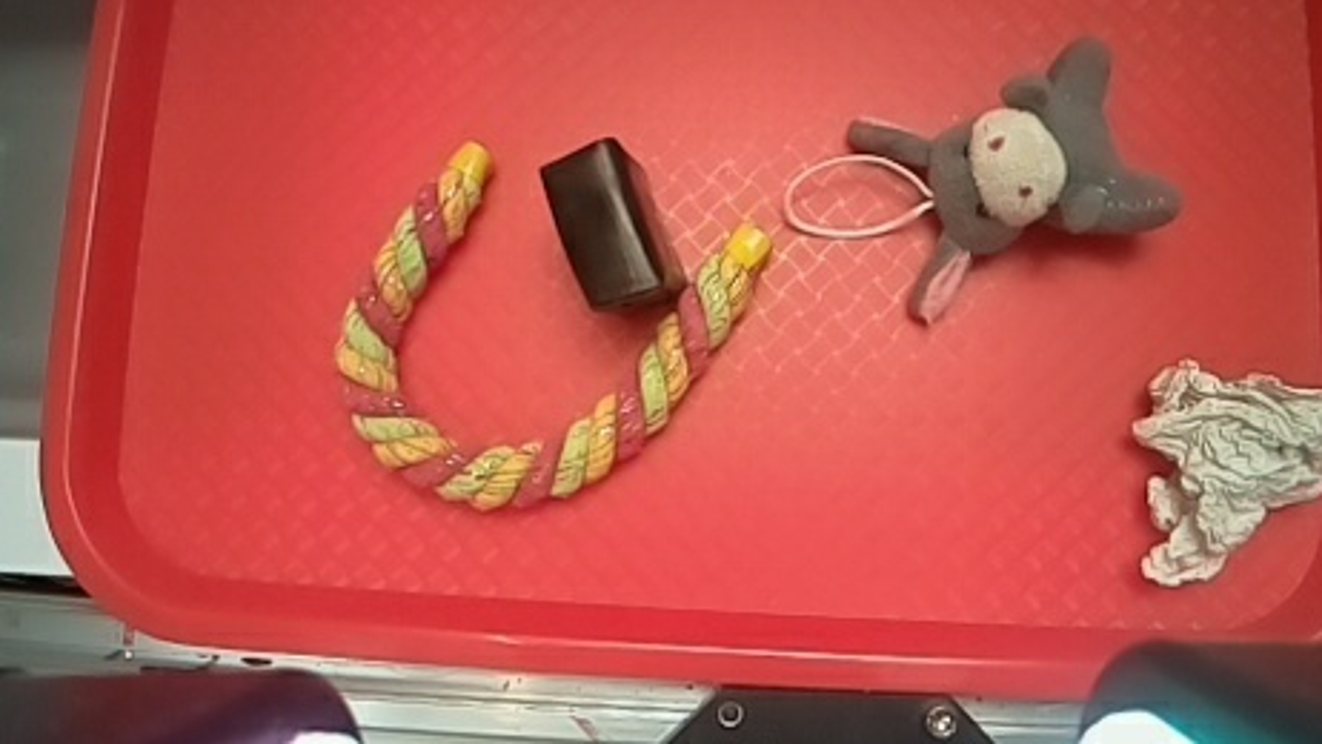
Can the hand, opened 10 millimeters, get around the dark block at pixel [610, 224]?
No
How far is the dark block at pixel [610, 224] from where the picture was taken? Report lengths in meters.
~0.253 meters
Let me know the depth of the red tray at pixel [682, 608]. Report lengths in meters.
~0.276 meters
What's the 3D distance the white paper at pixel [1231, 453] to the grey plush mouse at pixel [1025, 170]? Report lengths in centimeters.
~9.8 centimeters
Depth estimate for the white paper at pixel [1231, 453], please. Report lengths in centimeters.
~25.7 centimeters
